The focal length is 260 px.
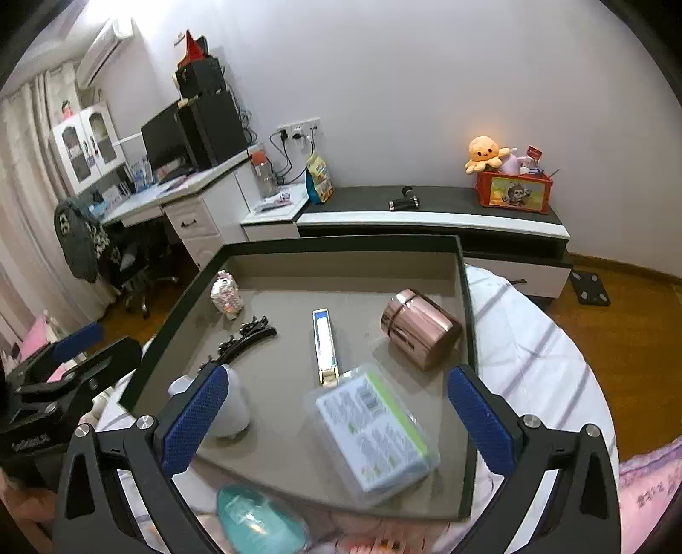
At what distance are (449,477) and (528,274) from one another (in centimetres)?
106.2

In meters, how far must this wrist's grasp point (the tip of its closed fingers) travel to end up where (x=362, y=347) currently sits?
0.104

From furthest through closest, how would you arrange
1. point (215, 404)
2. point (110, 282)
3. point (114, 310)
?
1. point (114, 310)
2. point (110, 282)
3. point (215, 404)

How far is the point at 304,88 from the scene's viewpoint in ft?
3.192

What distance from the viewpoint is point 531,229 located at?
78.0 centimetres

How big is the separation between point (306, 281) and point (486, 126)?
1.148 meters

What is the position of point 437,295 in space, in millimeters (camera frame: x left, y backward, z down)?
(-103, -252, 3)

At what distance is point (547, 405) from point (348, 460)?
162mm

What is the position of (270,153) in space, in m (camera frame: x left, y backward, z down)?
(0.363, -1.271, -0.764)

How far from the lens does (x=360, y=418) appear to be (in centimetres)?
15.3

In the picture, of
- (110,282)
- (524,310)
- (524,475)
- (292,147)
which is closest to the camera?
(524,475)

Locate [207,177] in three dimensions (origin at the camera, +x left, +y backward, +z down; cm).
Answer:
(55.1, -95.6, -49.6)

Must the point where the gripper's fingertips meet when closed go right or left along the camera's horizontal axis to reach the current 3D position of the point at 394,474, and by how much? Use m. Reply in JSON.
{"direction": "right", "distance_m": 0.033}

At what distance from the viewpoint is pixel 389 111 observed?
963 mm

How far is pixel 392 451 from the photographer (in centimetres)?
13.3

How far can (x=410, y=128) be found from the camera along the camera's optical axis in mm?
996

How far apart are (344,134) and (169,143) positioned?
107.0 centimetres

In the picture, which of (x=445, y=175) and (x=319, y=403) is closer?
(x=319, y=403)

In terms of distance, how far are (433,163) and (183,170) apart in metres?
1.389

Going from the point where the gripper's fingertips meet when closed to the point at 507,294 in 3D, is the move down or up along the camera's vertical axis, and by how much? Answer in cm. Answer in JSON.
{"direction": "up", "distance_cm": 3.5}

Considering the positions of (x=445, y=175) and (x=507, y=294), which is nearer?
(x=507, y=294)

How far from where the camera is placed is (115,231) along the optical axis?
4.303ft

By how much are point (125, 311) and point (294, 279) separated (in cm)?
220.4

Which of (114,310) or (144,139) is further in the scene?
(114,310)

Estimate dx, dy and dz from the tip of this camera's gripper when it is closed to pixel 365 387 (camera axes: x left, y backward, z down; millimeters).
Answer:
(-18, -39, 27)

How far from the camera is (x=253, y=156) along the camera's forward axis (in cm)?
118.6

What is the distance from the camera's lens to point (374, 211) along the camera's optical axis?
1.054 meters
